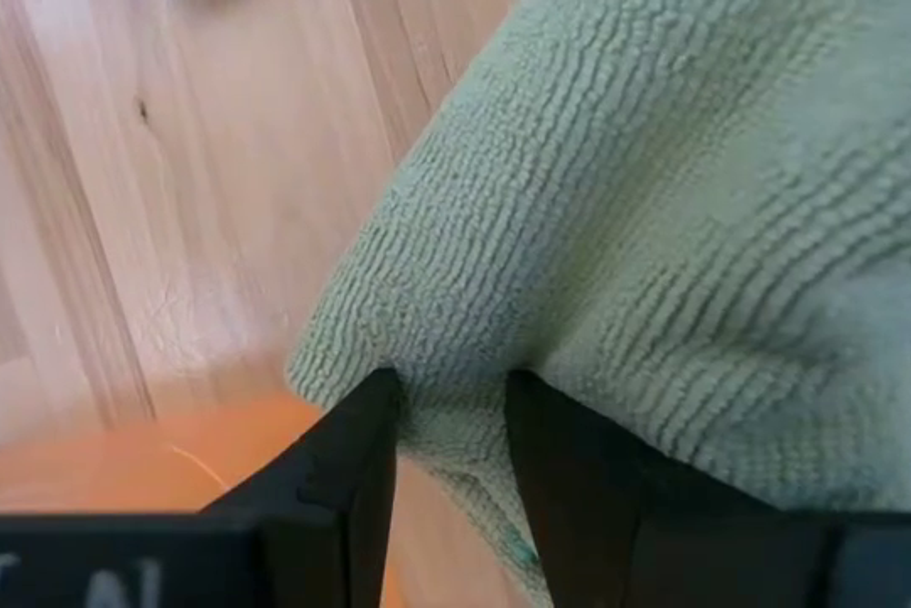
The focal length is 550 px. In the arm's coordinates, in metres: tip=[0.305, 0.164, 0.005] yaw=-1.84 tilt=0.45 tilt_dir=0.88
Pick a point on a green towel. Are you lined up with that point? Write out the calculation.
Green towel: at (447, 365)
Where the gripper would land: (466, 399)
Offset right in the image ≈ -0.001 m
Offset up in the image ≈ 0.009 m
Image right, in the arm's axes = (cos(yaw), sin(yaw)) = (cos(-1.84), sin(-1.84)) = (-0.266, -0.964)
Image up, in the arm's axes = (-sin(yaw), cos(yaw)) = (0.964, -0.266)
Move = offset right × image right + offset up × image up = -0.001 × (-0.266, -0.964) + 0.009 × (0.964, -0.266) = (0.009, -0.001) m
New position = tip + move = (0.305, 0.164) + (0.009, -0.001) = (0.314, 0.163) m
Length of the move = √(0.009² + (-0.001)²) = 0.009 m
Lined up (within 0.02 m)? 0.009 < 0.02, so yes
